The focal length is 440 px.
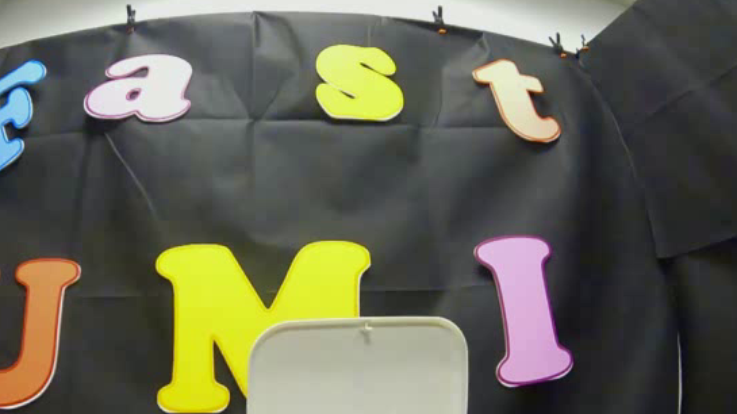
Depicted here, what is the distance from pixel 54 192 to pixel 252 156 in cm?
35.0

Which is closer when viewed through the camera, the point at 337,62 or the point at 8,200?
the point at 8,200

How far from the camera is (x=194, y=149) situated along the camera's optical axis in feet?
2.304

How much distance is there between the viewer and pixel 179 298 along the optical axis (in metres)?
0.565

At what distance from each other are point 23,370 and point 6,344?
0.058 meters

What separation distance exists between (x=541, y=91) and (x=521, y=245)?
462 mm

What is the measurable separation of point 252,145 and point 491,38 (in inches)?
29.21

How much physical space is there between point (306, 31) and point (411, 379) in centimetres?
88.1

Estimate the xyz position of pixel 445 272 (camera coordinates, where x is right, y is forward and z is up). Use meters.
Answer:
(0.129, 0.700, -0.117)

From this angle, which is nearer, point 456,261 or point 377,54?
point 456,261

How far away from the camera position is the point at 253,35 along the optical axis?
881mm

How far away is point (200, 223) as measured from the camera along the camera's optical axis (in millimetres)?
638

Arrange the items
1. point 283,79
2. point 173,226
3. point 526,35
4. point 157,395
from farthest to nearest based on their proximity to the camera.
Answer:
point 526,35 > point 283,79 > point 173,226 > point 157,395

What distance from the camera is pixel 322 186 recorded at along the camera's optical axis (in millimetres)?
735

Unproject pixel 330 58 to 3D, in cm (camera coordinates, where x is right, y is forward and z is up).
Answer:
(-6.4, 89.2, 36.8)

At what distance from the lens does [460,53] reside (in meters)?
1.017

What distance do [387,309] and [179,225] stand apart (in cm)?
35.6

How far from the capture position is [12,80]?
0.663 metres

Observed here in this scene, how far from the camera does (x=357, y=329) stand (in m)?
0.299

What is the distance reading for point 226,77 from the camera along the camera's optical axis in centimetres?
81.2

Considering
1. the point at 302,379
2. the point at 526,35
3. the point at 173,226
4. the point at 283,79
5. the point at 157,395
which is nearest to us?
the point at 302,379

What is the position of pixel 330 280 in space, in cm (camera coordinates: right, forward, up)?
(-5.7, 64.4, -12.6)

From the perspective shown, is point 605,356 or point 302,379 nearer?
point 302,379
